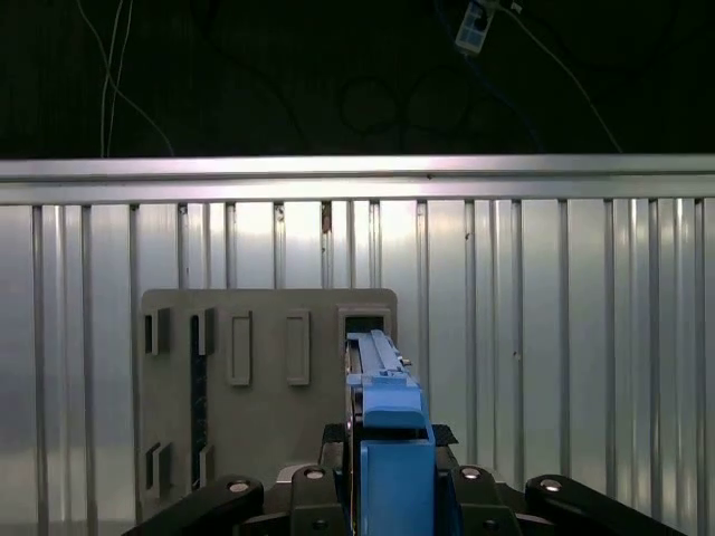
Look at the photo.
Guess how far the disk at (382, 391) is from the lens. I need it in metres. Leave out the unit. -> 0.13
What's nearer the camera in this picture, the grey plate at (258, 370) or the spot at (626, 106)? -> grey plate at (258, 370)
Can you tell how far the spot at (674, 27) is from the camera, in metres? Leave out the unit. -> 1.22
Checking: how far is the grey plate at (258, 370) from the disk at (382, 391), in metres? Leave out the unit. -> 0.24
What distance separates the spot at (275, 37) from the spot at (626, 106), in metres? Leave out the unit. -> 0.98
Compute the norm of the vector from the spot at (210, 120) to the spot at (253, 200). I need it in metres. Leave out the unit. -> 0.95
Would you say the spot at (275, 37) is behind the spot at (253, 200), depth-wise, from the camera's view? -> yes
